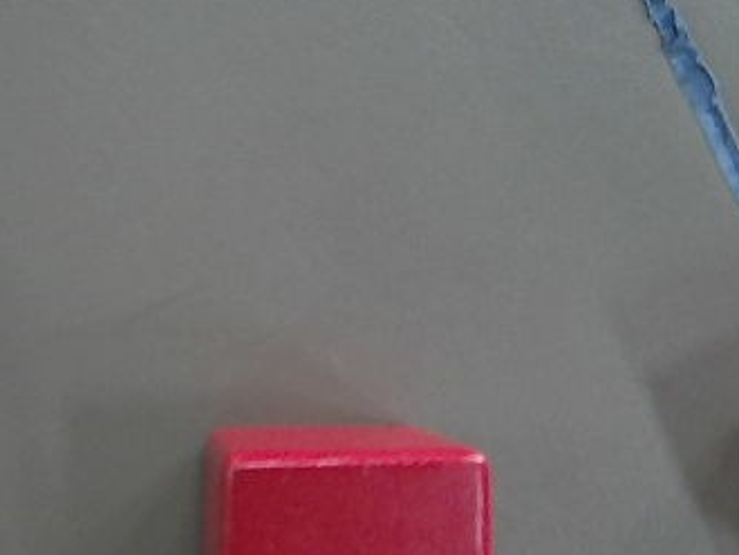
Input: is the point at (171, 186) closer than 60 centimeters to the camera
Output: yes
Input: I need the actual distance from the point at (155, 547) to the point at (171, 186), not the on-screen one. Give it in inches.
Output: roughly 3.2 inches
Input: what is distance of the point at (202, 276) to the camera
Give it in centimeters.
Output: It's roughly 23.4 centimeters from the lens.
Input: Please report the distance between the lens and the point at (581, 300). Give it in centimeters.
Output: Maybe 25.3 centimeters.
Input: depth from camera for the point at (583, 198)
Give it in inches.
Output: Somewhere near 10.0 inches.
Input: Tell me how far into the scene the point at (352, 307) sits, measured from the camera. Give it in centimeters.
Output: It's roughly 24.1 centimeters from the lens.
